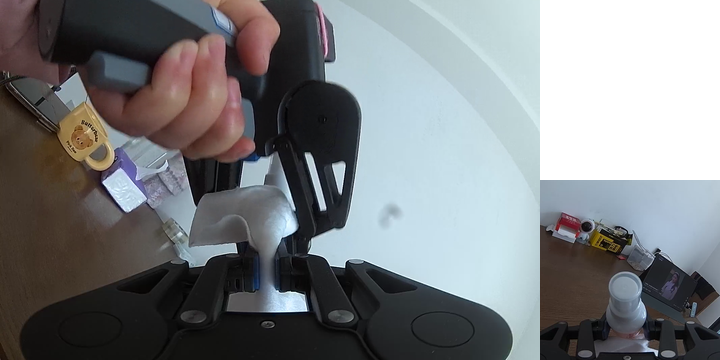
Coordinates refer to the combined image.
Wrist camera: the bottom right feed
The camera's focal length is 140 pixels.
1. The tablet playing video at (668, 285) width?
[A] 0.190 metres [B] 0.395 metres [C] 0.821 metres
[A] 0.190 metres
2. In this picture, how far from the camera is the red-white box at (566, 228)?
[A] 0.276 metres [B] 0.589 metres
[B] 0.589 metres
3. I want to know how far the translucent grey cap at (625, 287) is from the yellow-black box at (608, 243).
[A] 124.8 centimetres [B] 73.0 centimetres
[B] 73.0 centimetres
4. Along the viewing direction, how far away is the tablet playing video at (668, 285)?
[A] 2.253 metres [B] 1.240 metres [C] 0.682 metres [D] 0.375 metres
[C] 0.682 metres
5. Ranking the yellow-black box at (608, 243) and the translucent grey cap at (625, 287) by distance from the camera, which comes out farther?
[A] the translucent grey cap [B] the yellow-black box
[B] the yellow-black box
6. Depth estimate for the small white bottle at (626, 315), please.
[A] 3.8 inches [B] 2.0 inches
[A] 3.8 inches
